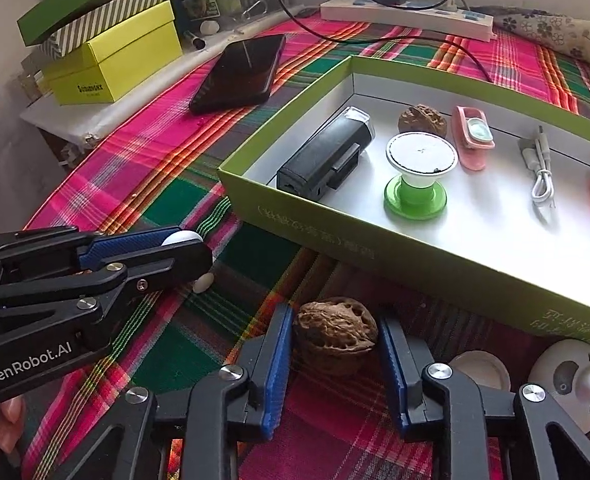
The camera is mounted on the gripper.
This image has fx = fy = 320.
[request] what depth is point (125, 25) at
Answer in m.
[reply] around 0.30 meters
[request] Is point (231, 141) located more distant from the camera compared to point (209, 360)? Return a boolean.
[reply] true
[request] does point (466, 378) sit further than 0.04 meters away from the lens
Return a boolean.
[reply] true
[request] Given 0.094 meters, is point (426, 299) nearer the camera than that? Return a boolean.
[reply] false
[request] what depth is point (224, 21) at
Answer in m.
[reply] around 0.44 meters
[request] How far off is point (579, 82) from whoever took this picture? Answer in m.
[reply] around 0.22 meters
